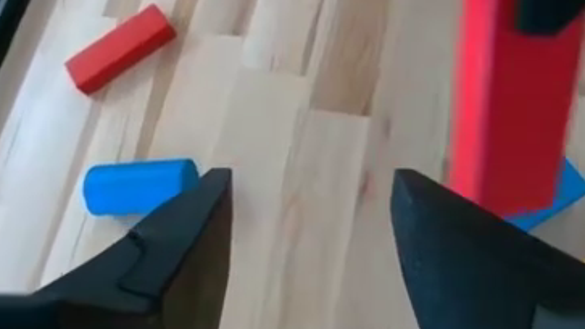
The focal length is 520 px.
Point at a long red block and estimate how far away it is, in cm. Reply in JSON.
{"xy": [145, 33], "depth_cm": 35.1}
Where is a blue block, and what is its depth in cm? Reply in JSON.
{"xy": [128, 187], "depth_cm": 29.9}
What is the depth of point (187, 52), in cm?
35.3
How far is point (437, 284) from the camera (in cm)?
8.5
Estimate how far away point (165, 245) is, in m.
0.071
